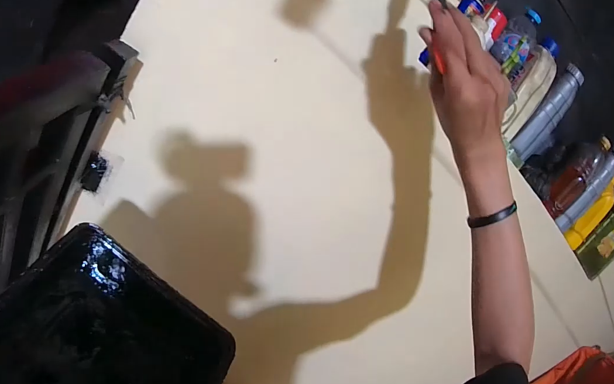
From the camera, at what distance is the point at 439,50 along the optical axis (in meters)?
0.29

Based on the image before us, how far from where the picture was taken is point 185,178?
54.9cm

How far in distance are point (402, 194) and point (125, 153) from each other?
446mm

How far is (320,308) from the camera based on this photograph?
692mm

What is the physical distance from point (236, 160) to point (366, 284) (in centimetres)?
33.8

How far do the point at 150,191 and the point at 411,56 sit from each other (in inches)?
17.89

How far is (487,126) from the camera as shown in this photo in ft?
1.04

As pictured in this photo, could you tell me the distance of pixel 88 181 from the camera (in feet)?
1.76

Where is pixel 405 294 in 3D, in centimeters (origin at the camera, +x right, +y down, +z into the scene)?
(19.8, 20.0, 66.8)

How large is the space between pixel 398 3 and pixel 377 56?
0.08 metres

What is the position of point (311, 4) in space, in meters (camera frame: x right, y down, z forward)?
(0.013, -0.227, 0.400)

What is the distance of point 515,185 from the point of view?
0.52m

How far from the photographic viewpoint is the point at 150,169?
536 mm

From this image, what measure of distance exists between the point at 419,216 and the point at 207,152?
14.04 inches

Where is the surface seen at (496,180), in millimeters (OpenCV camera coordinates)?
(201, -6, 340)

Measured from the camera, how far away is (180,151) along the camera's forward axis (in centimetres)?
52.1

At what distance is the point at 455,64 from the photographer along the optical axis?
282mm
